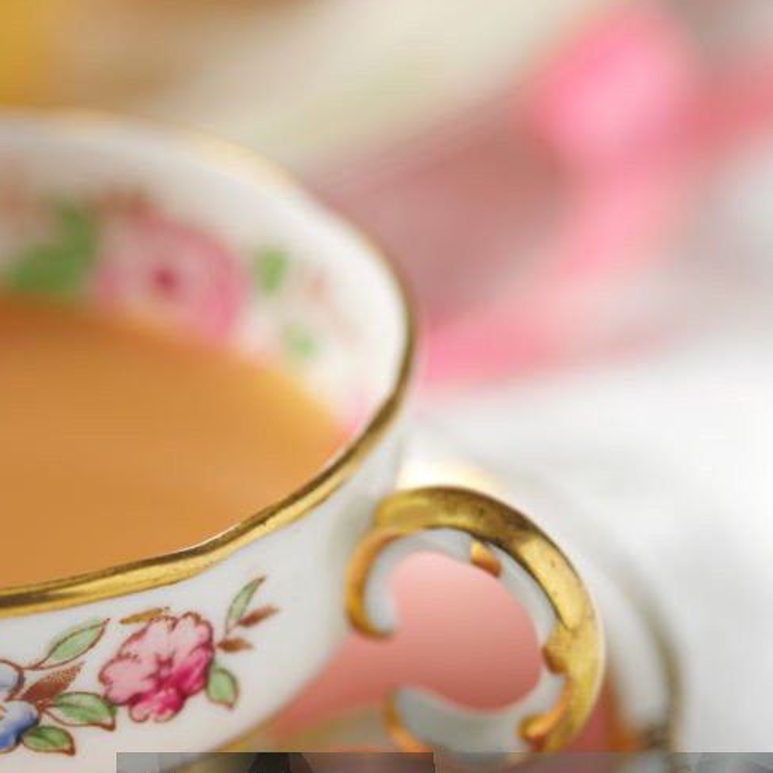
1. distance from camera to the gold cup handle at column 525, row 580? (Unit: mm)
280 millimetres
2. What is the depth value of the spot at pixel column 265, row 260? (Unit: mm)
329 millimetres
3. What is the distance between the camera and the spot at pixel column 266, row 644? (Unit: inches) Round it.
11 inches
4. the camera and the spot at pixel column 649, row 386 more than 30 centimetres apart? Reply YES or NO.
YES
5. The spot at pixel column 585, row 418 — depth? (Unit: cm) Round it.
41 centimetres
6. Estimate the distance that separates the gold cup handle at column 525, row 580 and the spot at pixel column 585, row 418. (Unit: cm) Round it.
13 centimetres
